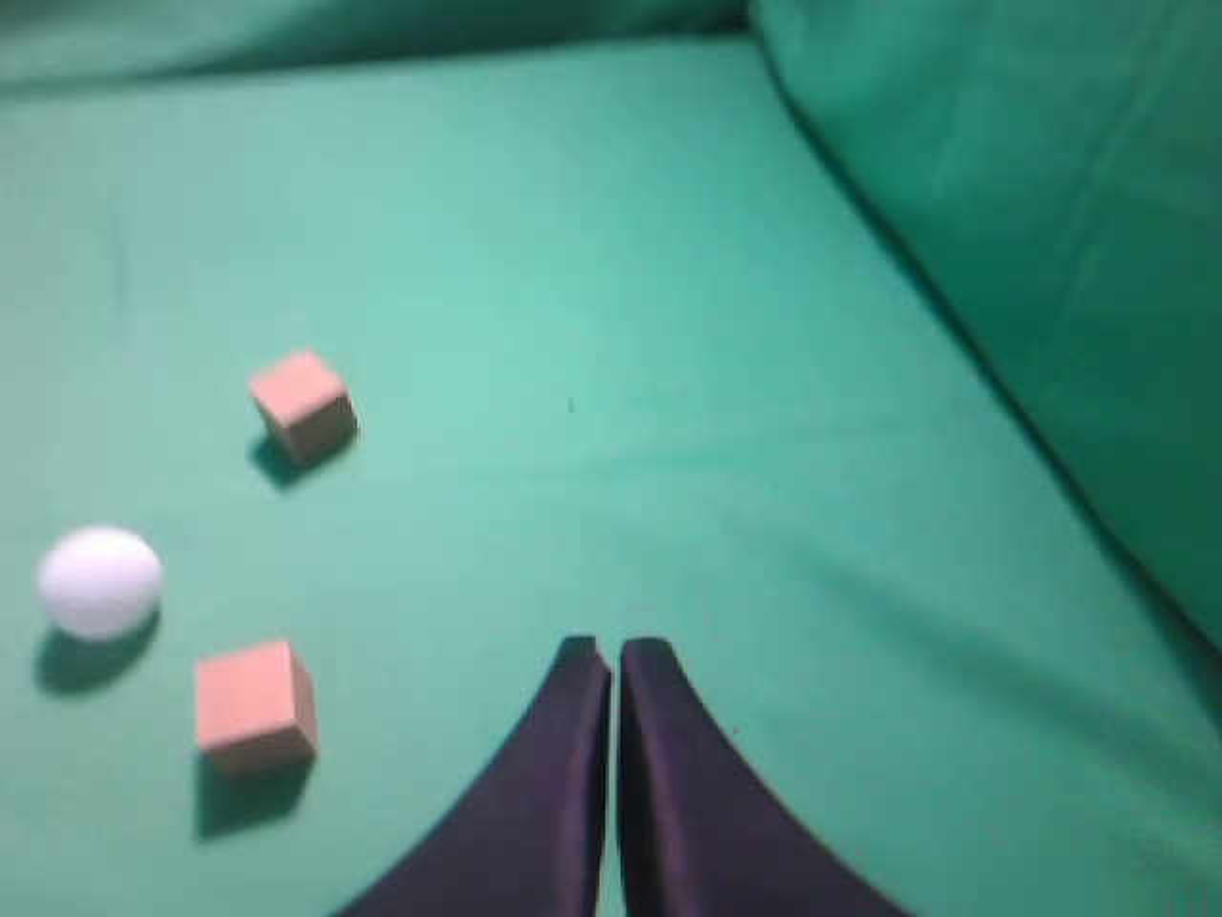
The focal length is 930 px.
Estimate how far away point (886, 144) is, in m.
0.474
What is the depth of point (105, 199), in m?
0.525
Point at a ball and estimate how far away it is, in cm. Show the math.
Position in the image: (100, 574)
Opposite edges: (75, 531), (126, 633)
Apparent size = √((126 − 75)² + (633 − 531)²) = 114 px
Real size ≈ 4.1 cm
Distance from the camera = focal length × real size ÷ apparent size = 930 × 4.1 ÷ 114 = 33.4 cm
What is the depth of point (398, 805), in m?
0.308
